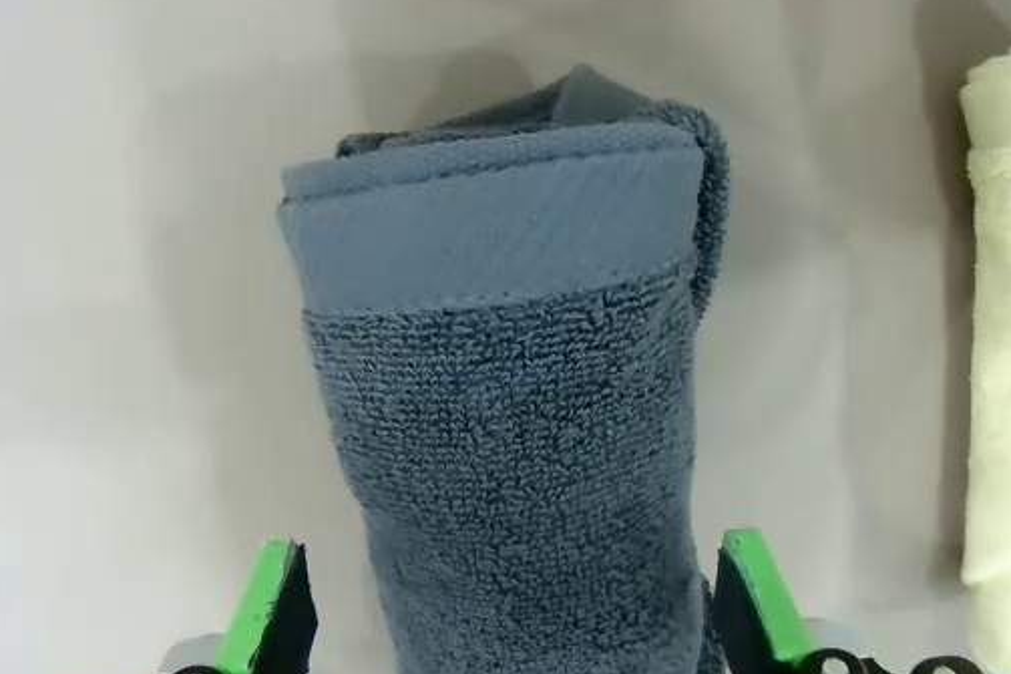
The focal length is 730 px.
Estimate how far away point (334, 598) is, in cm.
21.9
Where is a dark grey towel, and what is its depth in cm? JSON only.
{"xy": [515, 421], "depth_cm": 12.7}
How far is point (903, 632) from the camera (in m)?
0.247
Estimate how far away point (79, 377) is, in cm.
19.3
